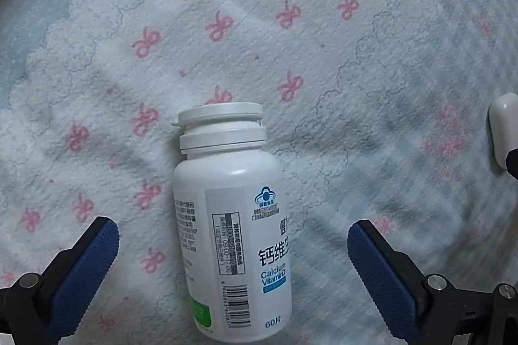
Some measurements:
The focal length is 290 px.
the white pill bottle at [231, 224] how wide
About 0.045 m.
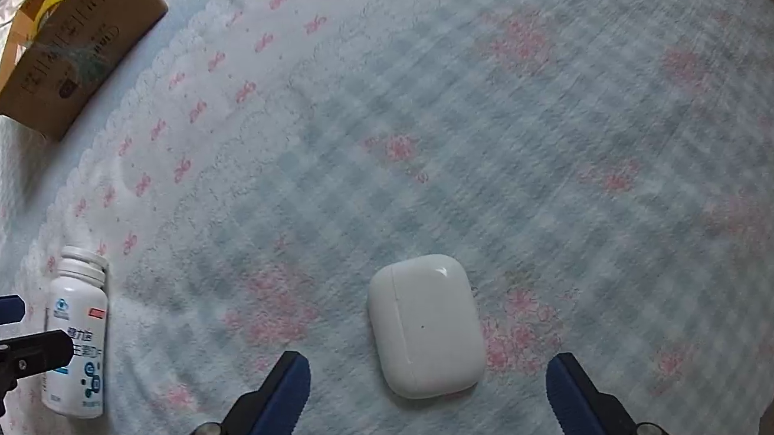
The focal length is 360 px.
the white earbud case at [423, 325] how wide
About 0.044 m.
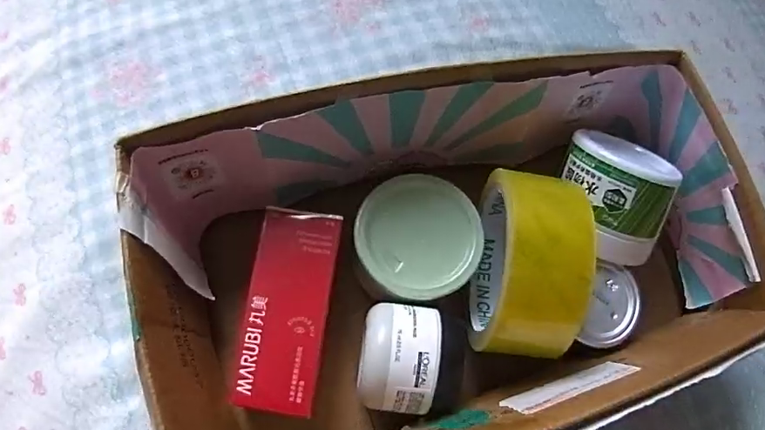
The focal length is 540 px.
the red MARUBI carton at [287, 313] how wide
About 0.042 m.
